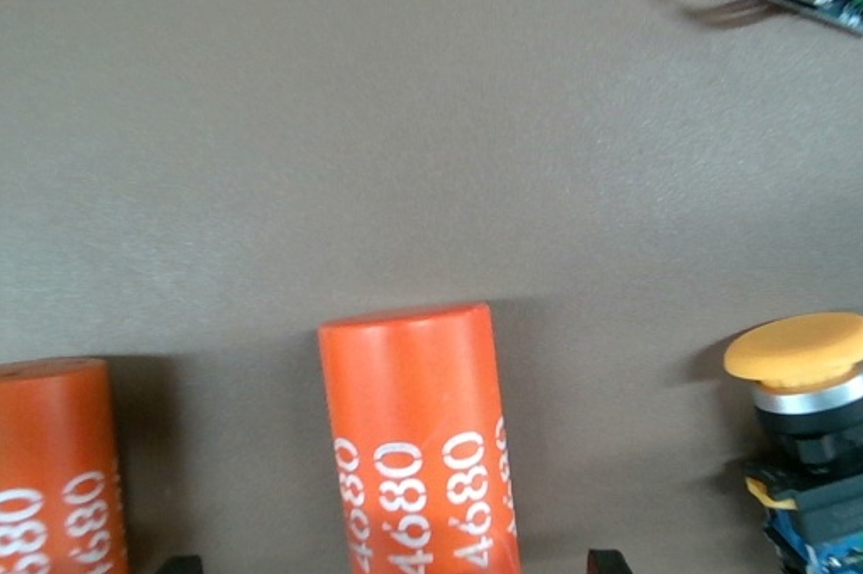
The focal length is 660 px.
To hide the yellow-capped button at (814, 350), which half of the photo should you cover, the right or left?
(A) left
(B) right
B
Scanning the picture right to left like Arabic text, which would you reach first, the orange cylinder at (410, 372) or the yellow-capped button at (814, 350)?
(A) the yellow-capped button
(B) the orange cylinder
A
